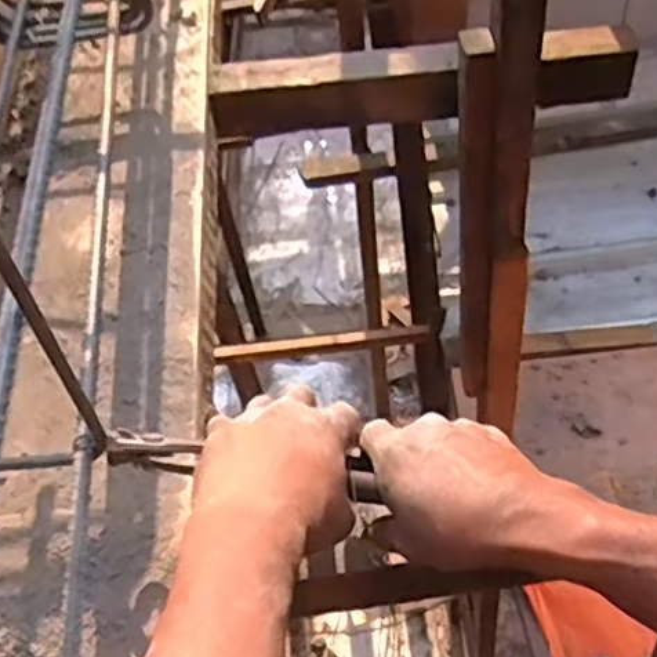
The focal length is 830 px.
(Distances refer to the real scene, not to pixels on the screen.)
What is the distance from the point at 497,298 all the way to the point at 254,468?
718 mm

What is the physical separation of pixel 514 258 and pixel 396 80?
26.5 cm

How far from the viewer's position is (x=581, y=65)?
0.88m

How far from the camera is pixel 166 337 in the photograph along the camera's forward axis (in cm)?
66.7

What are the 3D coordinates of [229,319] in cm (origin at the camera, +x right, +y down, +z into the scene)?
(-32.2, -2.6, 274.8)

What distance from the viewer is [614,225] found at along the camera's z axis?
218.3 cm

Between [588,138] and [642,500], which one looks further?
[588,138]

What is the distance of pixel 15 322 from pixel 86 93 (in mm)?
553

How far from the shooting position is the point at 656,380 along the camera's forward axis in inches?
70.99

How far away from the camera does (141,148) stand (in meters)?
0.83

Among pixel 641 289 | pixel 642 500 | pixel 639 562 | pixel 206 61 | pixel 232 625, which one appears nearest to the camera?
pixel 232 625

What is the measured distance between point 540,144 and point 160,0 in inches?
61.40

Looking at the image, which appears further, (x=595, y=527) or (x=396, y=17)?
(x=396, y=17)

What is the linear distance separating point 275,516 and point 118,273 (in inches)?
15.08

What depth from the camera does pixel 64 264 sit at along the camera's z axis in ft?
2.41

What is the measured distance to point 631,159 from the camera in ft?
7.59

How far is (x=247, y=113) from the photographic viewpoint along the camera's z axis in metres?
0.92

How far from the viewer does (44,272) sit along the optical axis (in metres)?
0.74

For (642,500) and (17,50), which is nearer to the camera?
(642,500)

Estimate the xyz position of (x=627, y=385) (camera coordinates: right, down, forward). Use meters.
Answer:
(0.661, 0.127, 1.804)

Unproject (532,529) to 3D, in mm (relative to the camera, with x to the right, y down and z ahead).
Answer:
(102, 101, 407)

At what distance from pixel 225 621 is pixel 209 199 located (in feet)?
1.75

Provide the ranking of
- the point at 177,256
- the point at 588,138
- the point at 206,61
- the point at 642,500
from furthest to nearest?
the point at 588,138 → the point at 206,61 → the point at 177,256 → the point at 642,500
